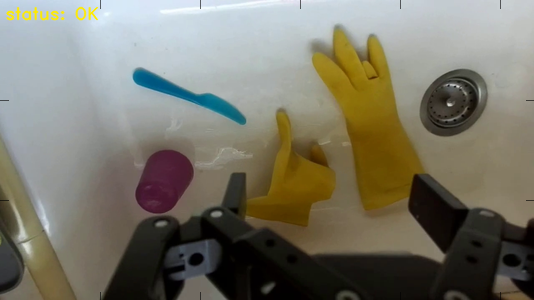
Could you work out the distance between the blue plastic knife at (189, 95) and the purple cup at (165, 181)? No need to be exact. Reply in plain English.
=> Roughly 129 mm.
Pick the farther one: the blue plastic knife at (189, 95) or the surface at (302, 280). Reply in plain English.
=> The blue plastic knife at (189, 95).
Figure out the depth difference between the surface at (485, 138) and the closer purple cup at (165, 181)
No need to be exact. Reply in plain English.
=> Roughly 102 mm farther from the camera.
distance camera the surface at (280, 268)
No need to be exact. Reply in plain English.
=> Estimated at 81 mm.
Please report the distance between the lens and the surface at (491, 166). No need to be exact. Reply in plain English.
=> Its depth is about 544 mm.
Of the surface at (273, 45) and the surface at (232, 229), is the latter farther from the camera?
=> no
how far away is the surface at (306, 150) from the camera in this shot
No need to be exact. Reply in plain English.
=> Roughly 504 mm.
